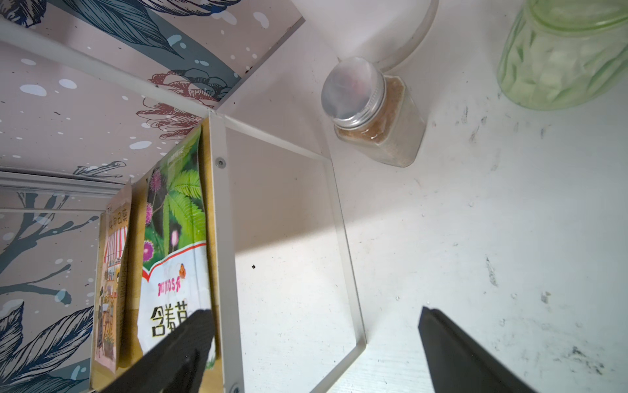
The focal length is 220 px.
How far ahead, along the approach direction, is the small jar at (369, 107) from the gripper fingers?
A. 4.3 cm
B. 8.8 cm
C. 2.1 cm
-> B. 8.8 cm
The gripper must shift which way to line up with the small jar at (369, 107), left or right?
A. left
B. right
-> B. right
